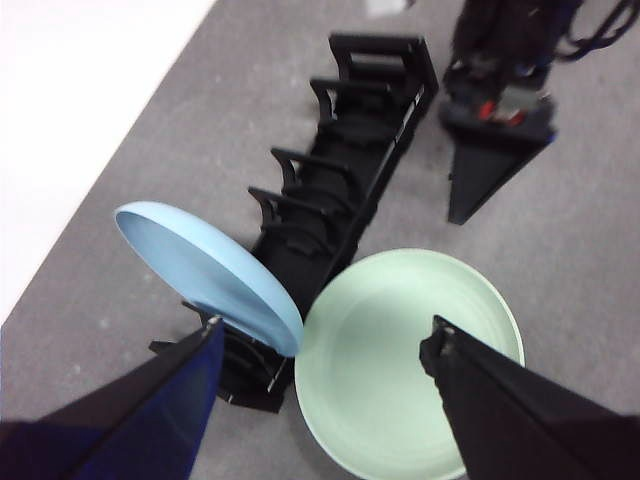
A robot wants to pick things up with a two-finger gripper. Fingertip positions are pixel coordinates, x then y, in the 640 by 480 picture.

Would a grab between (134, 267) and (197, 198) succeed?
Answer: Yes

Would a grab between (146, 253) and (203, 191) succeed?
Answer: Yes

